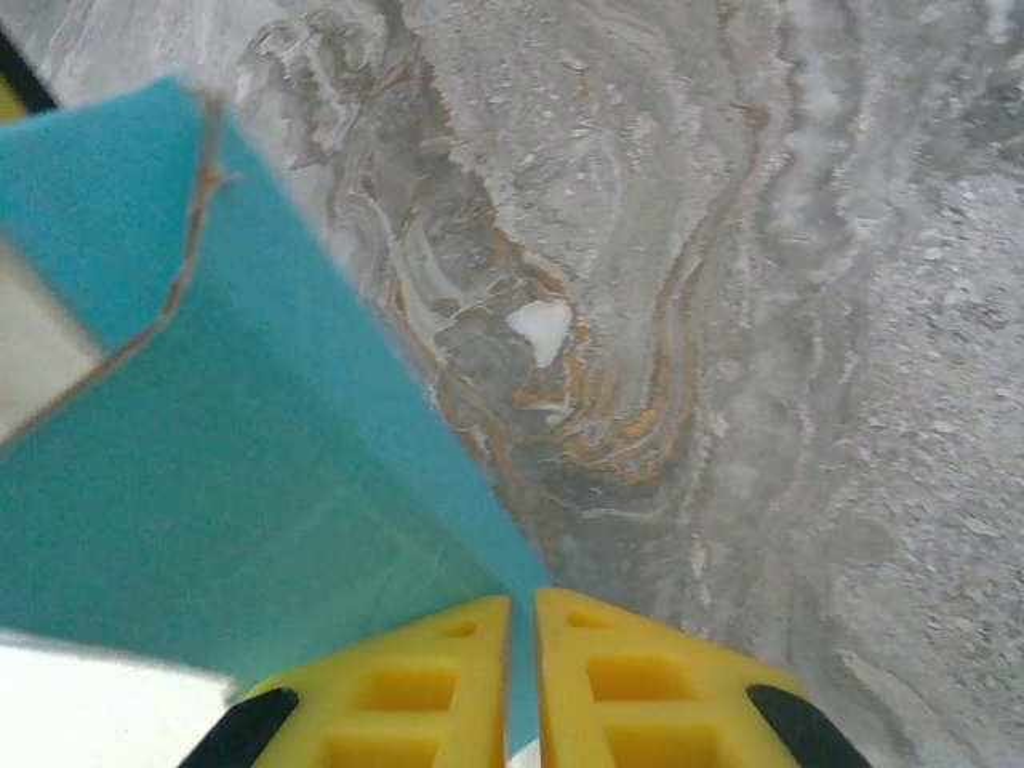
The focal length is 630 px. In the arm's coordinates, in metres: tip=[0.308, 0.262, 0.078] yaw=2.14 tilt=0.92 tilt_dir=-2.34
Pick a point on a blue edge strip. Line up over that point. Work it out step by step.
Blue edge strip: at (136, 140)
Going straight down, the gripper lands at: (596, 642)
Offset right in the image ≈ -0.015 m
Offset up in the image ≈ 0.034 m
Image right, in the arm's axes = (cos(yaw), sin(yaw)) = (cos(2.14), sin(2.14)) = (-0.539, 0.842)
Image up, in the arm's axes = (-sin(yaw), cos(yaw)) = (-0.842, -0.539)
Move = offset right · image right + offset up · image up = -0.015 · (-0.539, 0.842) + 0.034 · (-0.842, -0.539) = (-0.021, -0.031) m
Target = tip + move = (0.308, 0.262) + (-0.021, -0.031) = (0.287, 0.231) m
Distance to move = √((-0.021)² + (-0.031)²) = 0.037 m
Lined up before the move (within 0.02 m)? 0.037 ≥ 0.02, so no
